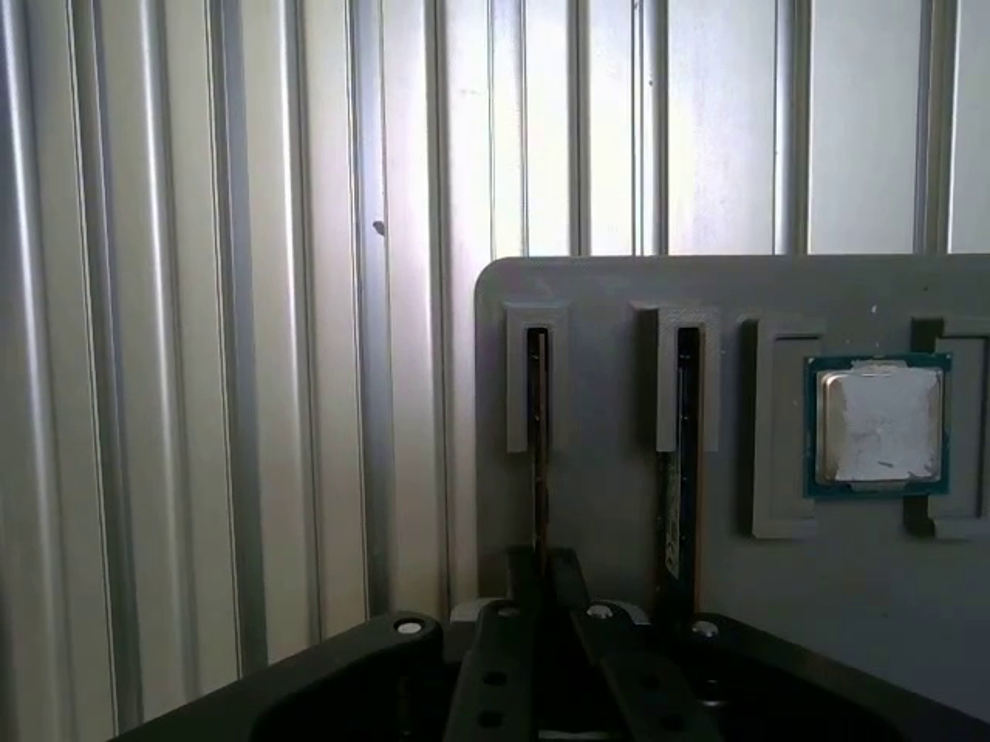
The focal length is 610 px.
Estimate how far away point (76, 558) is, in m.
0.182
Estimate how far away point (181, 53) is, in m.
0.172
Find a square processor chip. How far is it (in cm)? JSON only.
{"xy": [877, 436], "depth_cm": 15.5}
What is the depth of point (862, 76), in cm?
16.7
